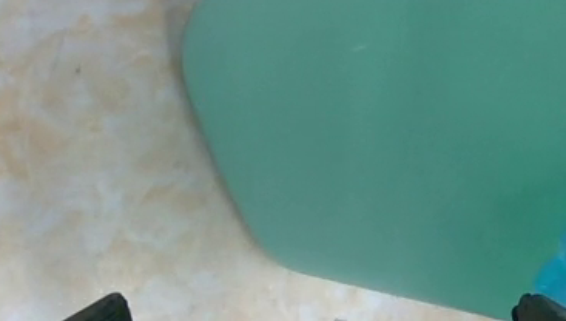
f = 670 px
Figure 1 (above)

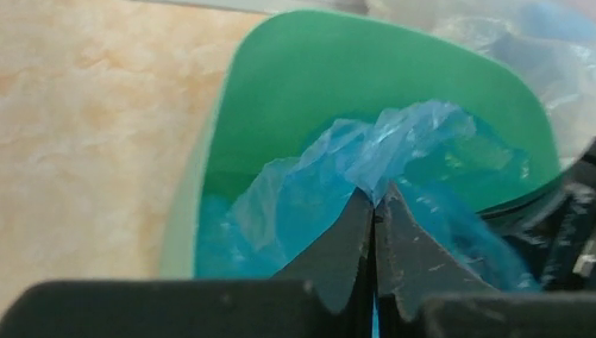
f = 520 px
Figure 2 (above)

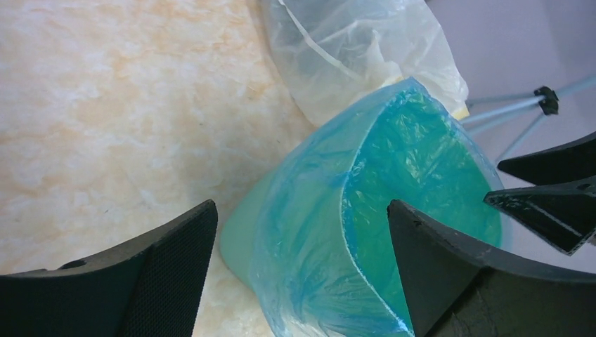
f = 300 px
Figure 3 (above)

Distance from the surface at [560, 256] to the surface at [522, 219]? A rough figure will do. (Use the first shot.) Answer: 24 mm
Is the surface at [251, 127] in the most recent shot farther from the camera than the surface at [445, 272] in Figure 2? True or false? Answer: true
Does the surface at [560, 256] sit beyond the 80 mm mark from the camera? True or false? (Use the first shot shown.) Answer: true
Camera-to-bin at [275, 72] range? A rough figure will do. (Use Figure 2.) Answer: 301 mm
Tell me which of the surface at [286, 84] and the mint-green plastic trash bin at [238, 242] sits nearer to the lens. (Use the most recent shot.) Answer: the mint-green plastic trash bin at [238, 242]
